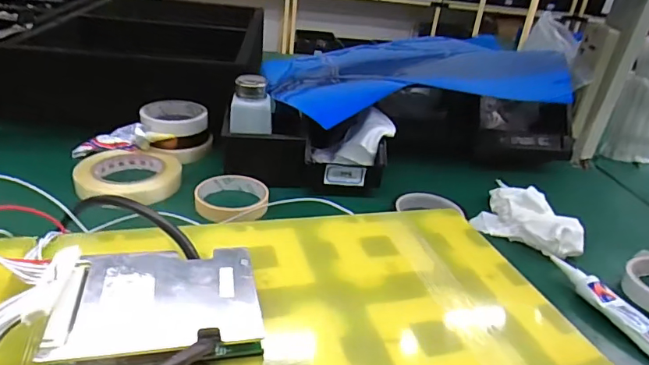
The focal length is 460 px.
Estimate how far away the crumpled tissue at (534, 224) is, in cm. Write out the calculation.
Opposite edges: (475, 216), (583, 253)
Physical span ≈ 13.3 cm
Span in the image = √((583 − 475)² + (253 − 216)²) = 114 px
Distance from the camera = focal length × physical span ÷ span in the image = 460 × 13.3 ÷ 114 = 53.7 cm
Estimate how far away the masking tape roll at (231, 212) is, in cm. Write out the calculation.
Opposite edges: (193, 199), (269, 196)
Physical span ≈ 9.0 cm
Span in the image = √((269 − 193)² + (199 − 196)²) = 76 px
Distance from the camera = focal length × physical span ÷ span in the image = 460 × 9.0 ÷ 76 = 54.5 cm
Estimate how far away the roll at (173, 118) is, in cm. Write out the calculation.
Opposite edges: (139, 118), (208, 118)
Physical span ≈ 9.8 cm
Span in the image = 208 − 139 = 69 px
Distance from the camera = focal length × physical span ÷ span in the image = 460 × 9.8 ÷ 69 = 65.3 cm
